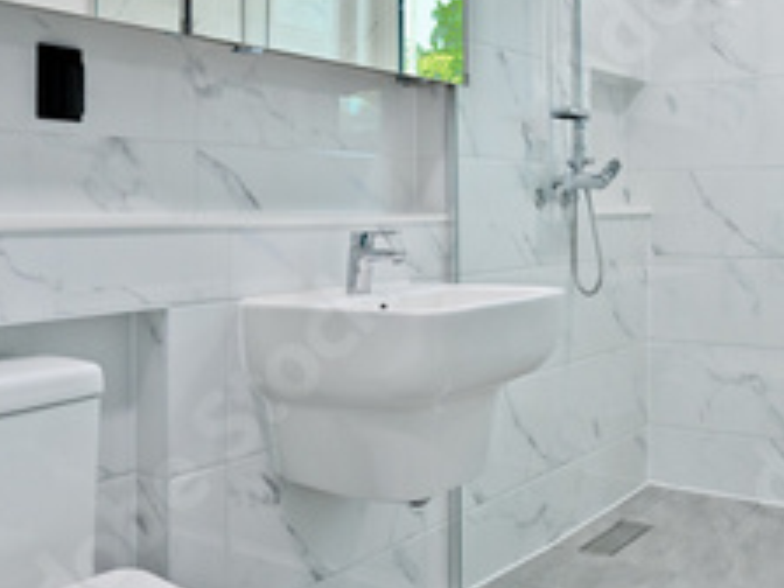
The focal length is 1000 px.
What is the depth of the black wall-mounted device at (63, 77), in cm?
157.5
